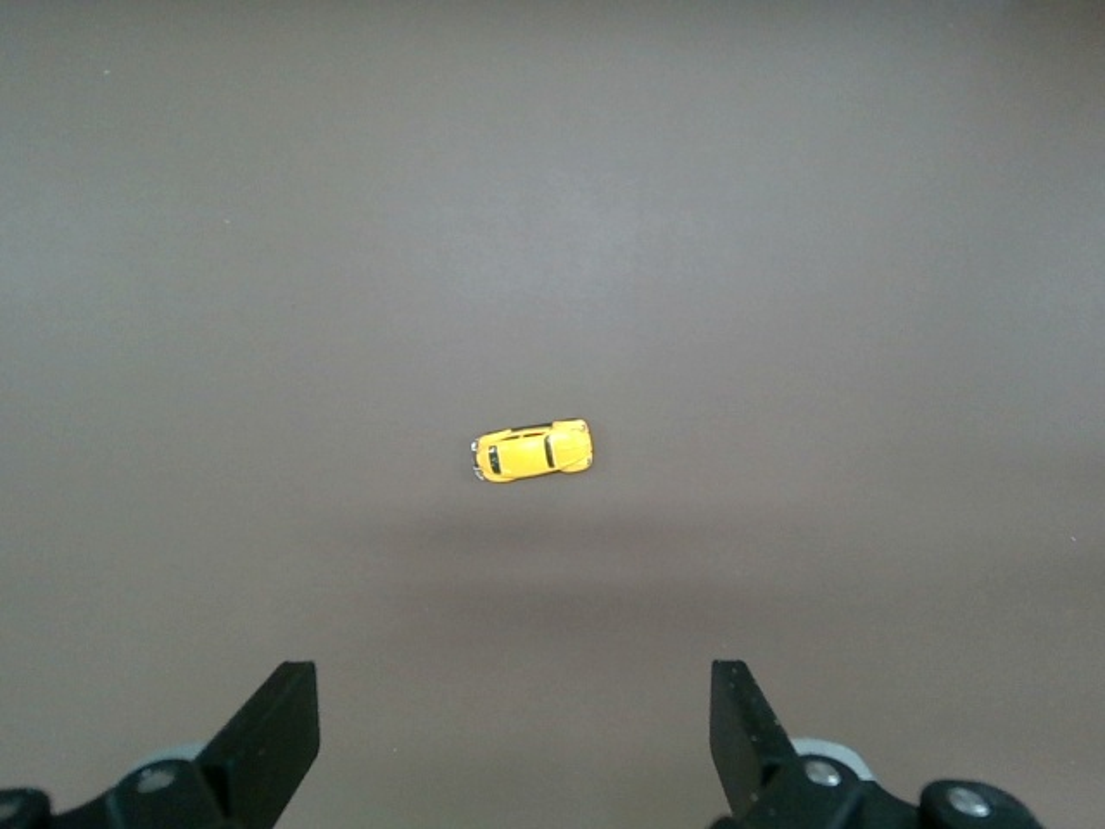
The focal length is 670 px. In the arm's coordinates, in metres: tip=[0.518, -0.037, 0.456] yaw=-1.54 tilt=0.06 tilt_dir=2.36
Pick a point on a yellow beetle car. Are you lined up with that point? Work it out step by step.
Yellow beetle car: at (520, 453)
Going straight down, the gripper lands at: (570, 425)
Offset right in the image ≈ -0.045 m
Offset up in the image ≈ -0.023 m
Image right, in the arm's axes = (cos(yaw), sin(yaw)) = (cos(-1.54), sin(-1.54)) = (0.031, -1.000)
Image up, in the arm's axes = (-sin(yaw), cos(yaw)) = (1.000, 0.031)
Move = offset right × image right + offset up × image up = -0.045 × (0.031, -1.000) + (-0.023) × (1.000, 0.031) = (-0.024, 0.044) m
New position = tip + move = (0.518, -0.037) + (-0.024, 0.044) = (0.494, 0.007) m
Length of the move = √((-0.024)² + 0.044²) = 0.050 m
Lined up (within 0.02 m)? 0.050 ≥ 0.02, so no
